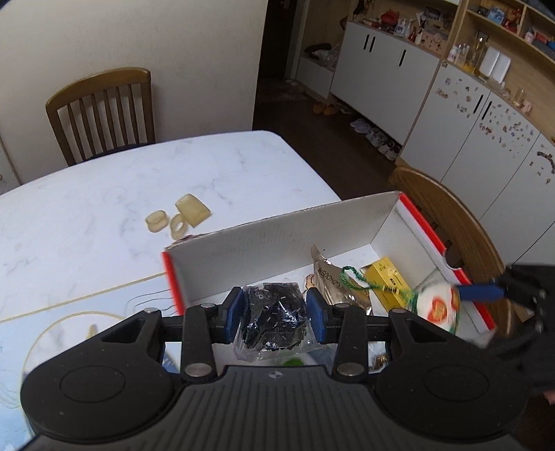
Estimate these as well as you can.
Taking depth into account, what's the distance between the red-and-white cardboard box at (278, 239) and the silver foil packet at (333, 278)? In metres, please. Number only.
0.069

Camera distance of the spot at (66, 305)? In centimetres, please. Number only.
24.7

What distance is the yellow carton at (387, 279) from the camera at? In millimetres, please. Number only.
305

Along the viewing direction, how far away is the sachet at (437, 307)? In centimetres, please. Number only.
16.6

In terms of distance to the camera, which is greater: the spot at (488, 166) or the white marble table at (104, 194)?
spot at (488, 166)

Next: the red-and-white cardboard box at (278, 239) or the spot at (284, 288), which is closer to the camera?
spot at (284, 288)

